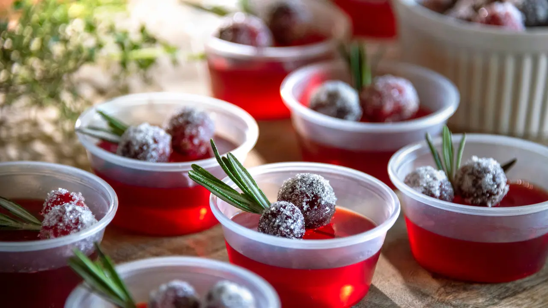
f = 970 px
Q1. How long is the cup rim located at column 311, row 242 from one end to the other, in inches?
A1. 2.5

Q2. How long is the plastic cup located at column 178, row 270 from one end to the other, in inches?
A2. 2.4

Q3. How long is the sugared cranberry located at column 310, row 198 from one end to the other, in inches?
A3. 0.8

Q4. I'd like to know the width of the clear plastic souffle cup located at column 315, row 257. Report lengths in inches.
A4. 2.2

